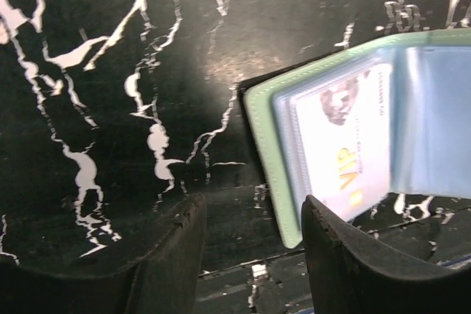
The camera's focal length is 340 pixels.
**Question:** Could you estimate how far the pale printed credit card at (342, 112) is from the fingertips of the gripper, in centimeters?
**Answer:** 6.6 centimeters

